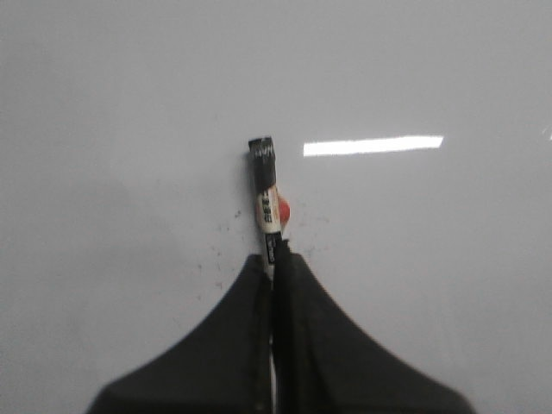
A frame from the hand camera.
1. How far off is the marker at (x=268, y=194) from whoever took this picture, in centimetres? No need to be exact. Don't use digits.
Thirty-three centimetres.
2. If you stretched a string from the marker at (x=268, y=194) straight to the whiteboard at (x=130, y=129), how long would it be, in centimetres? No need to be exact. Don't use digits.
Thirteen centimetres.
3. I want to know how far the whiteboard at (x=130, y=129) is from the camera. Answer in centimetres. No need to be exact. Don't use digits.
Thirty-six centimetres.
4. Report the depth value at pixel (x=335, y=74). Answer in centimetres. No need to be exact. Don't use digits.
Thirty-six centimetres.
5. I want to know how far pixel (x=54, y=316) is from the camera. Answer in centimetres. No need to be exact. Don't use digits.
Thirty-seven centimetres.
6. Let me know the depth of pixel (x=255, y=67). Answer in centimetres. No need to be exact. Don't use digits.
Thirty-six centimetres.
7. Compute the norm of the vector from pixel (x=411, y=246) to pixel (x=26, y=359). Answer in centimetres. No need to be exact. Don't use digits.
Thirty-five centimetres.
